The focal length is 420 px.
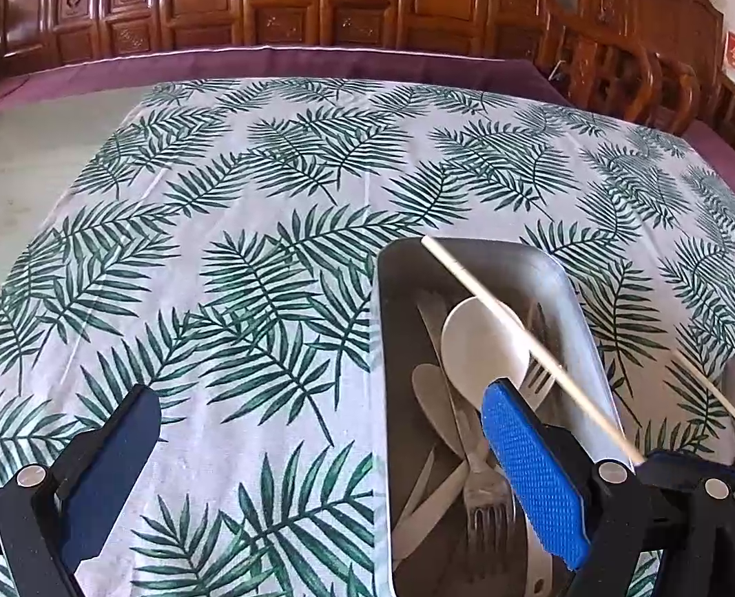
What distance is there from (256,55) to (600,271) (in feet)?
3.25

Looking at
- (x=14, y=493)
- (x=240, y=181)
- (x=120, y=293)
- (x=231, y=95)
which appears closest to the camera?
(x=14, y=493)

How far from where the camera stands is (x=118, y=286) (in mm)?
274

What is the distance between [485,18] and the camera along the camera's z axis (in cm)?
101.6

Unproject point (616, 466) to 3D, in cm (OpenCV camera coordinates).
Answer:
(5.6, 3.8, 7.7)

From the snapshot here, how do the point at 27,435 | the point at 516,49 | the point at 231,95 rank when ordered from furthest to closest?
the point at 516,49, the point at 231,95, the point at 27,435

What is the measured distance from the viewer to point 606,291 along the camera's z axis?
31.8 cm

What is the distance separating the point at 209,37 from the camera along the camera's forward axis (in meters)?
1.01

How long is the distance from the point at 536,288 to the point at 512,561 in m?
0.17

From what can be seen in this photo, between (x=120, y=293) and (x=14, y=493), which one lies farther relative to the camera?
(x=120, y=293)

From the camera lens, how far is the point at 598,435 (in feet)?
0.65

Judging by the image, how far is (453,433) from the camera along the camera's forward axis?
0.21 m

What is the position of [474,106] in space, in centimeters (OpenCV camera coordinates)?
(15.7, -26.7, 54.1)

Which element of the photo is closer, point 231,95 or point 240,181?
point 240,181

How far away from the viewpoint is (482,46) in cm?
106.7

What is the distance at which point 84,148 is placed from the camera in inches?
15.86

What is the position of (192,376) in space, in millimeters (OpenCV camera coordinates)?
(-104, 48, 237)

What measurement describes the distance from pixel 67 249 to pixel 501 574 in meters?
0.39

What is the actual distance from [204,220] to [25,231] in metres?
0.19

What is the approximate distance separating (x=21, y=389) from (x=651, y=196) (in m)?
0.67

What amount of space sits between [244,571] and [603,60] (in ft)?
3.64

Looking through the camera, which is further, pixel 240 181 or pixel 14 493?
pixel 240 181

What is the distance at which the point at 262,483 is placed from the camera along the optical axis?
20.2 cm
